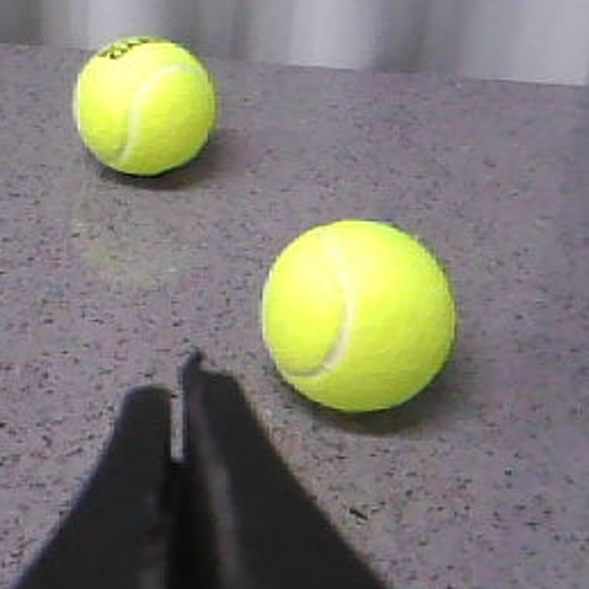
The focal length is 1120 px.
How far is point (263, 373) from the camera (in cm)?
41.5
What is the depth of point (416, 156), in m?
0.58
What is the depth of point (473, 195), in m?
0.55
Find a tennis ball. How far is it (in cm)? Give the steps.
Pixel: (357, 295)
Edge pixels: (261, 315), (455, 315)
Span in the image = 455 − 261 = 194 px
True span ≈ 6.6 cm
Distance from the camera = focal length × true span ÷ span in the image = 1120 × 6.6 ÷ 194 = 38.1 cm
